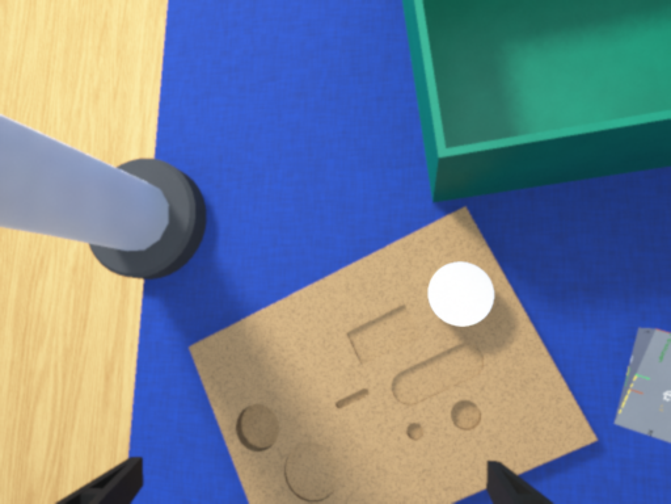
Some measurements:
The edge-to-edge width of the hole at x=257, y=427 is 3.0 centimeters.
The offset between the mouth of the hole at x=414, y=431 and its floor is 0.5 centimeters.
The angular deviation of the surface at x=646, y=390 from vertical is 72°.
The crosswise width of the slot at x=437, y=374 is 2.1 centimeters.
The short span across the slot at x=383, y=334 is 2.3 centimeters.
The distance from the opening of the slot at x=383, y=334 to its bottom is 0.3 centimeters.
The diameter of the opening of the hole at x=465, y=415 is 1.8 centimeters.
